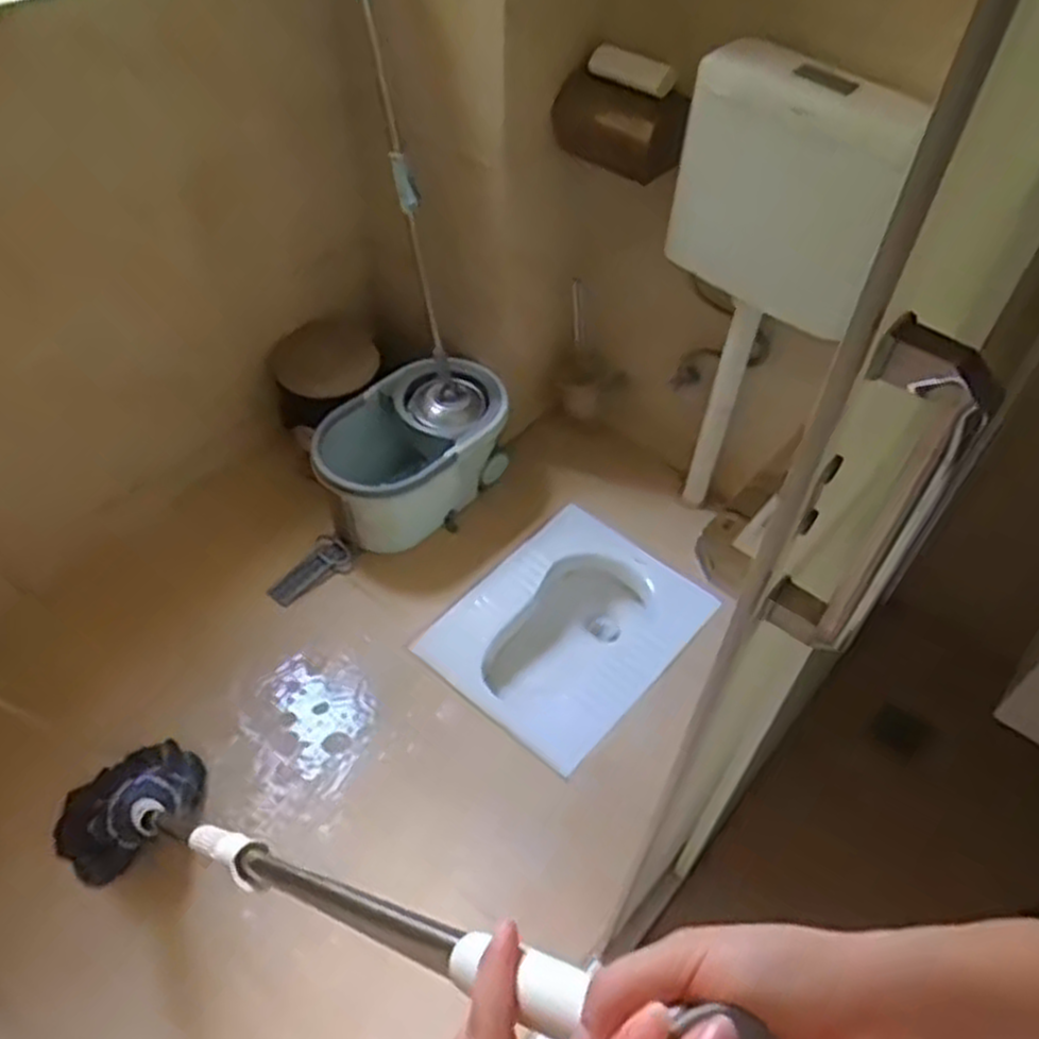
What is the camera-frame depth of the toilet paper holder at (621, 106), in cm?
145.2
